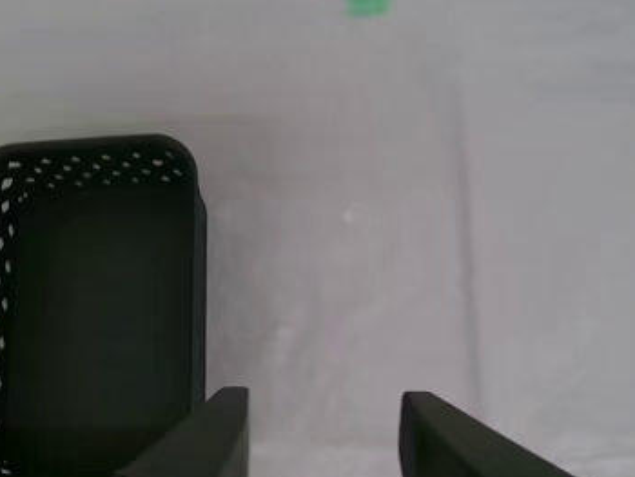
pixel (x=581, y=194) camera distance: 430mm
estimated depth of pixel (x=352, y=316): 416mm
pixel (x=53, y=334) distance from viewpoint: 421mm
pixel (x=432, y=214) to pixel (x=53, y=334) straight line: 243mm
